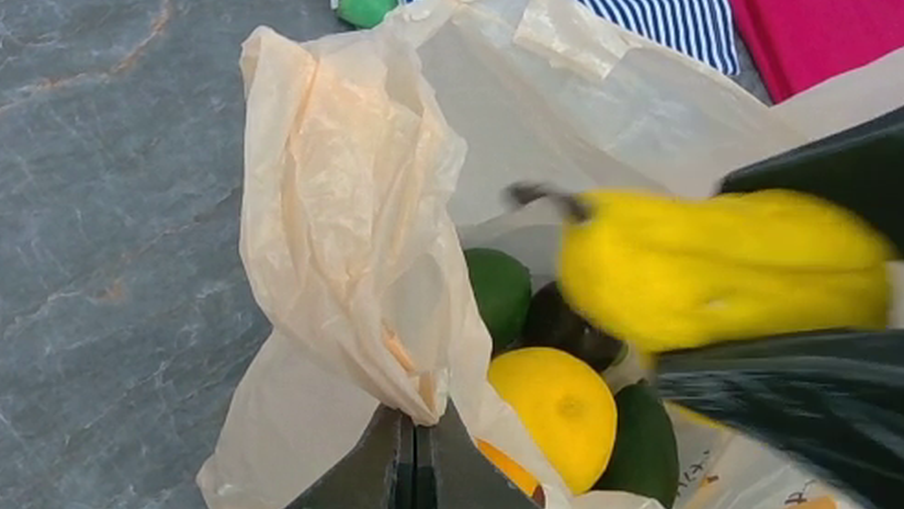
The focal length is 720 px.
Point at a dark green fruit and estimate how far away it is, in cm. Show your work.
Position in the image: (555, 328)
Opposite edges: (529, 304), (603, 370)
Apparent span = sqrt((603 - 529)^2 + (370 - 304)^2) = 99 px
Physical span: about 5.9 cm
Depth = focal length * physical span / apparent span = 720 * 5.9 / 99 = 42.9 cm
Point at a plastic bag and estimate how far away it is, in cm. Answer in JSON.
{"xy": [392, 131], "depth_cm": 12.8}
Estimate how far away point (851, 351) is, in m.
0.132
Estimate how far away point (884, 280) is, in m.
0.161
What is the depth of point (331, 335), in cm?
12.1
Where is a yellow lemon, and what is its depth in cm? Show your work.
Position in the image: (559, 397)
Opposite edges: (522, 349), (607, 463)
Apparent span = sqrt((607 - 522)^2 + (463 - 349)^2) = 142 px
Physical span: about 6.6 cm
Depth = focal length * physical span / apparent span = 720 * 6.6 / 142 = 33.5 cm
